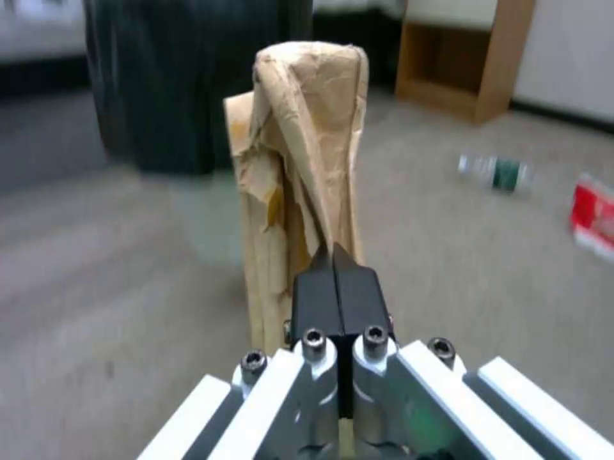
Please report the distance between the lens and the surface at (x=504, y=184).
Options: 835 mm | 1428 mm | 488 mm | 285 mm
835 mm

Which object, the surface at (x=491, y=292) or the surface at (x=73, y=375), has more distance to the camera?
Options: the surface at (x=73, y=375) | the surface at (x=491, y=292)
the surface at (x=491, y=292)

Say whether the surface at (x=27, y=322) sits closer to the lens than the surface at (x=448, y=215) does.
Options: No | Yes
Yes

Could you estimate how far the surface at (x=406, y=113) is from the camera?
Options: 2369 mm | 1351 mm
1351 mm

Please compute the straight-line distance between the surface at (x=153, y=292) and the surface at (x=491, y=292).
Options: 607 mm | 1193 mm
607 mm

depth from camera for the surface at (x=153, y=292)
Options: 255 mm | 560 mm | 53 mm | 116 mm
560 mm

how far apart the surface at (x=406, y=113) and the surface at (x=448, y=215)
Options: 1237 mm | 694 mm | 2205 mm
694 mm

